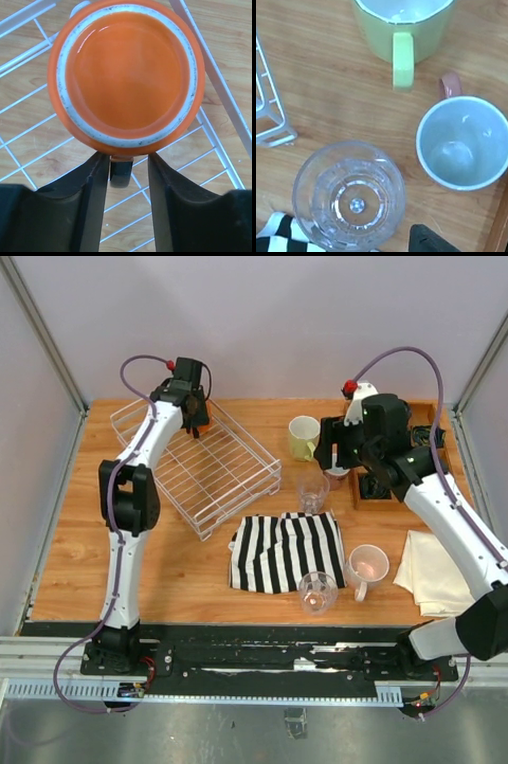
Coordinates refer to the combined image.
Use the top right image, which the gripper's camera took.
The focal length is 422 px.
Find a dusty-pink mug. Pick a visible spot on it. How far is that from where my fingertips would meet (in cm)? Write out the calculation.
Where the fingertips would meet: at (314, 235), depth ≈ 14.9 cm
Dusty-pink mug: at (464, 143), depth ≈ 37.6 cm
Forward = object depth - fingertip depth = 37.6 - 14.9 = 22.7 cm
Right of the fingertips ≈ 12.4 cm
Down from the fingertips ≈ -5.2 cm
Total distance = √(forward² + right² + down²) = √(22.7² + 12.4² + (-5.2)²) = 26.4 cm
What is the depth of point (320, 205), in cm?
37.0
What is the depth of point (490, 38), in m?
0.397
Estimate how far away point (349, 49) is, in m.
0.418
